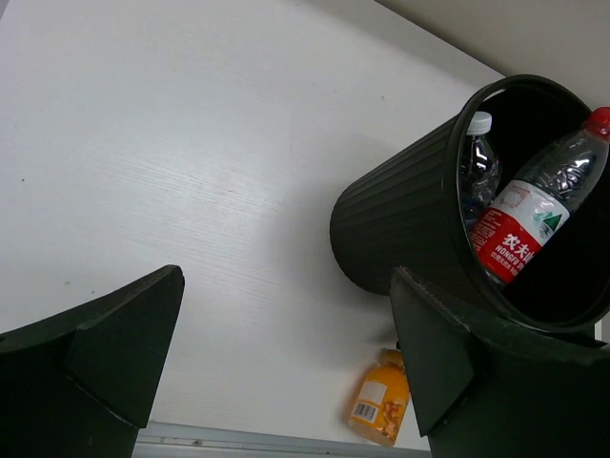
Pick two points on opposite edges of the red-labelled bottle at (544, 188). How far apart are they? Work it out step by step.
Physical size ≈ 6.0 cm
Edge pixels: (522, 168), (572, 213)
Apparent size = √((572 − 522)² + (213 − 168)²) = 67 px
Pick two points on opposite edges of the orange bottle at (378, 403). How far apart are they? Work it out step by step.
Physical size ≈ 12.3 cm
Edge pixels: (367, 438), (397, 349)
Apparent size = √((397 − 367)² + (438 − 349)²) = 94 px
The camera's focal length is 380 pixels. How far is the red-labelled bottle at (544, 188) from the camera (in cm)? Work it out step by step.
Depth = focal length × physical size / apparent size = 380 × 6.0 / 67 = 34.0 cm
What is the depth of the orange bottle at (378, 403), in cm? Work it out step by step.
Depth = focal length × physical size / apparent size = 380 × 12.3 / 94 = 49.7 cm
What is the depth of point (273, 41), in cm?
54.6
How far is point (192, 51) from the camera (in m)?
0.500
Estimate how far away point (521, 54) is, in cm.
68.7
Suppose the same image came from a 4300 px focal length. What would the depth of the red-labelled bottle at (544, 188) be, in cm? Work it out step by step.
Depth = focal length × physical size / apparent size = 4300 × 6.0 / 67 = 385.1 cm
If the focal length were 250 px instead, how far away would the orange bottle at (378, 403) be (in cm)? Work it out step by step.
Depth = focal length × physical size / apparent size = 250 × 12.3 / 94 = 32.7 cm
